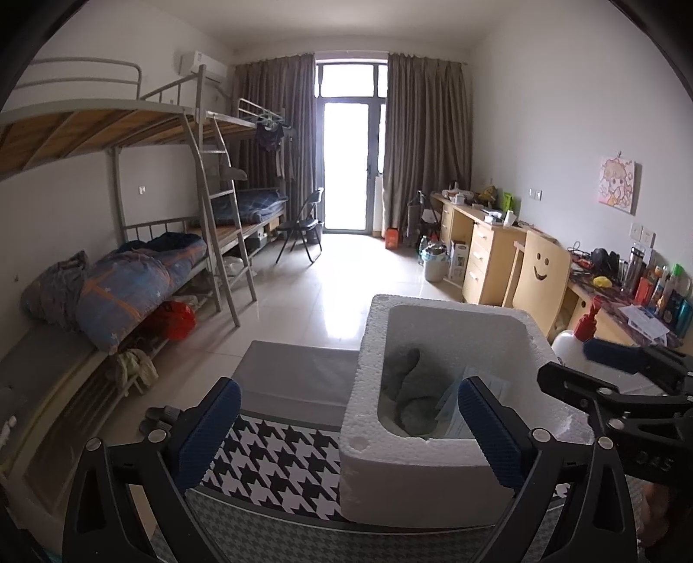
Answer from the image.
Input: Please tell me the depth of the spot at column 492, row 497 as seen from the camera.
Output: 13 centimetres
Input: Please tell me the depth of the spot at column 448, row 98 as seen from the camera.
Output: 259 centimetres
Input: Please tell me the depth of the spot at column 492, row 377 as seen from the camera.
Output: 23 centimetres
